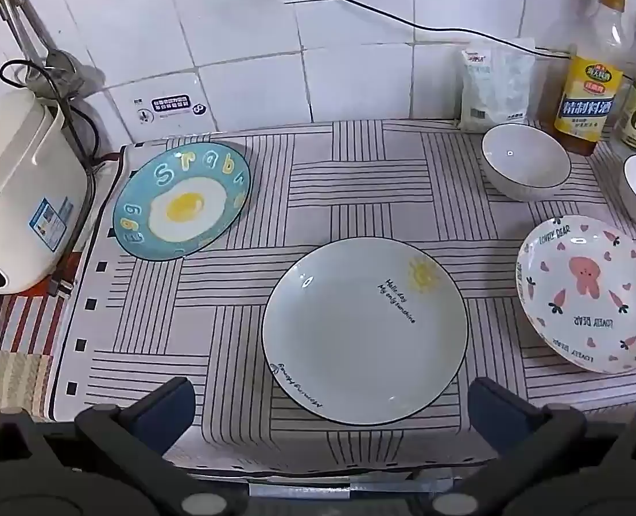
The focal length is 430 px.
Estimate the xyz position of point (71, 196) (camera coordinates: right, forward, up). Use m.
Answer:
(-0.369, 0.567, 0.099)

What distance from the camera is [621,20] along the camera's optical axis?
0.39 metres

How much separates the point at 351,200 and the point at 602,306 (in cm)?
35.7

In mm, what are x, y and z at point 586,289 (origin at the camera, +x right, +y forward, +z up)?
(335, 462, -34)

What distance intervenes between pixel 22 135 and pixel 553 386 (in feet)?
2.45

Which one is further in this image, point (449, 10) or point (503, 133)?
point (503, 133)

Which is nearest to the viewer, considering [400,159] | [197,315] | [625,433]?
[625,433]

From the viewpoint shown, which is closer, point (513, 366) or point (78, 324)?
point (513, 366)

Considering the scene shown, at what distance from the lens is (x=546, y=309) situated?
452 mm

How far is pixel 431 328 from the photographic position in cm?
45.7

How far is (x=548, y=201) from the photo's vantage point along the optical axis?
54.3cm

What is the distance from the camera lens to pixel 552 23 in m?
0.43

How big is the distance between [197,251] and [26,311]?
0.30m

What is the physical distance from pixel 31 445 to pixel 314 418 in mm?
392

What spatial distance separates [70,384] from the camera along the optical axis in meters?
0.47

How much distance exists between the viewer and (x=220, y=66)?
0.53m

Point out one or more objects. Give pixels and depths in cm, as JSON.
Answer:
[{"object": "sun plate", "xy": [364, 330], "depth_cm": 47.3}, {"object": "egg plate", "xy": [182, 207], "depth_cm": 59.2}, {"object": "counter", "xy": [229, 293], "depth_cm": 52.0}]

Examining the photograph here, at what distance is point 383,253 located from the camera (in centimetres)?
50.3
